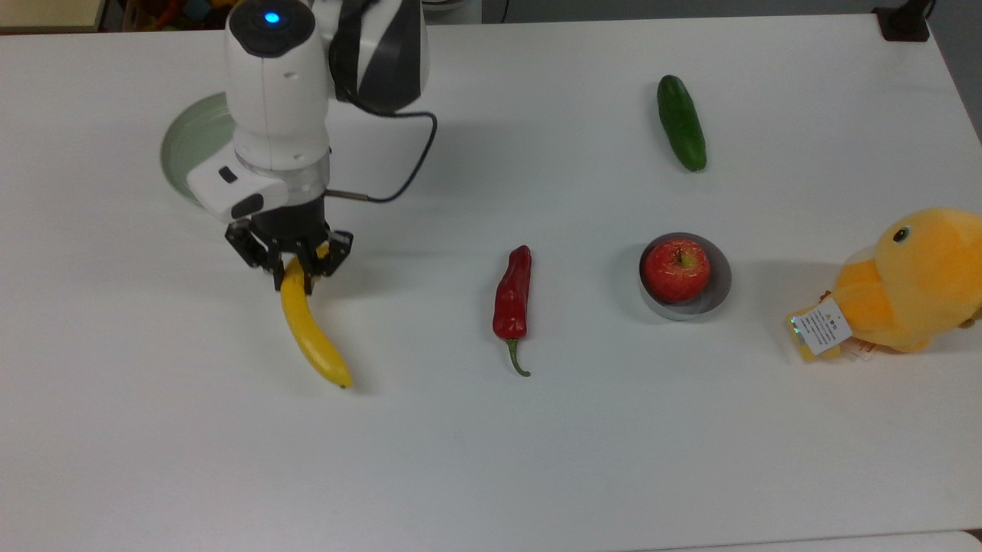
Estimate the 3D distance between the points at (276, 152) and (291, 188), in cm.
4.4
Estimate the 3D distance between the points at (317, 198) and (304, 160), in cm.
7.1
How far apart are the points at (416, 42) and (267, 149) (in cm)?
17.1
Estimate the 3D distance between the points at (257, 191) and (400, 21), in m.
0.21
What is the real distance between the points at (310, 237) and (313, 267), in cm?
5.0
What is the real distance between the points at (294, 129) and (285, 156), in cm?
3.2
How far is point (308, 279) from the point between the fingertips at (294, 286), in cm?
3.8
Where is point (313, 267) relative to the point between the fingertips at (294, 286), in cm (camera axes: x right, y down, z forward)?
3.6, -2.3, -4.8
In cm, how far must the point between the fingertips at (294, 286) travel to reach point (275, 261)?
6.7
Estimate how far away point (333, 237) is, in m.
0.76
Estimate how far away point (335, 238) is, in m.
0.76
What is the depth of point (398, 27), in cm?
63.5
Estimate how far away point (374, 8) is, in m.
0.64
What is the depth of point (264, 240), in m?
0.75
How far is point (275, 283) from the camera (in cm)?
81.1
